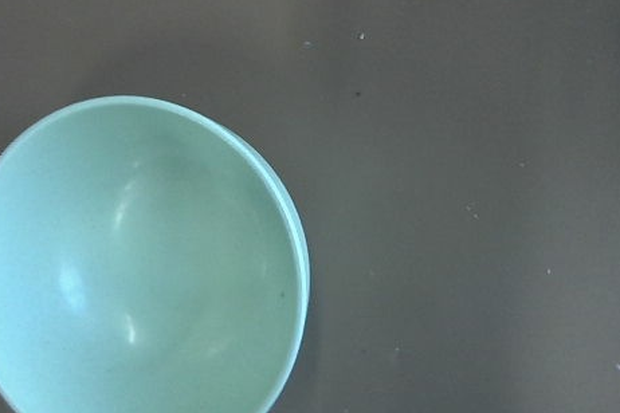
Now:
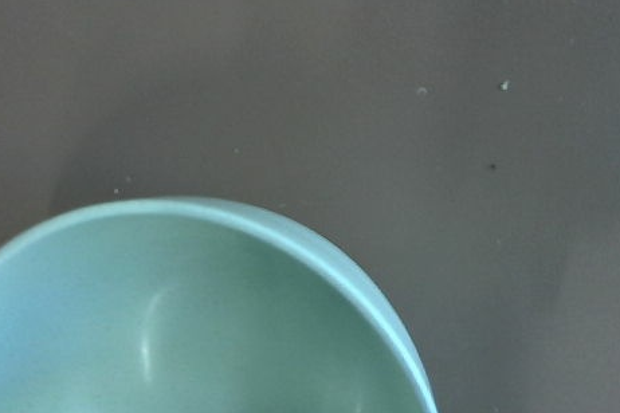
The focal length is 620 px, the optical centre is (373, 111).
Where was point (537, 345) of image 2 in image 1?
[396, 221]
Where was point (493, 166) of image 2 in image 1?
[358, 93]
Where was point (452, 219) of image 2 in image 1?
[333, 133]
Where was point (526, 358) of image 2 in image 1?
[390, 232]
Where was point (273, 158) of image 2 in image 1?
[208, 99]
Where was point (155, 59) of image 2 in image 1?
[126, 34]
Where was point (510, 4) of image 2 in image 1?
out of view
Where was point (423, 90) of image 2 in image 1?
[308, 43]
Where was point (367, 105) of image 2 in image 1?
[271, 56]
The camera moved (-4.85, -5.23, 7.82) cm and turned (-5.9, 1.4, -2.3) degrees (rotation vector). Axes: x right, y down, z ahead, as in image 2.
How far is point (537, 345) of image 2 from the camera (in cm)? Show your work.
Same point in image 1: (396, 221)
Lens distortion: small
Without the rotation = (396, 221) rotated by (5.9, -1.4, 2.3) degrees = (378, 157)
Shift in y = 157 - 345 = -188 px
Pixels from centre = 157 - 111 = 46 px
Depth = (focal length × move down - pixels from centre × move ahead) / shift = (620 × (-5.23) - 46 × 7.82) / (-188) = (-3242.6 - 359.72) / (-188) = -3602.32 / (-188) = 19.2 cm
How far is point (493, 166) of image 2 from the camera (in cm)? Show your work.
Same point in image 1: (358, 93)
Lens distortion: small
Without the rotation = (358, 93) rotated by (5.9, -1.4, 2.3) degrees = (345, 28)
Shift in x = 345 - 493 = -148 px
Pixels from centre = 345 - 373 = -28 px
Depth = (focal length × move right - pixels from centre × move ahead) / shift = (620 × (-4.85) - (-28) × 7.82) / (-148) = (-3007 - (-218.96)) / (-148) = -2788.04 / (-148) = 18.8 cm
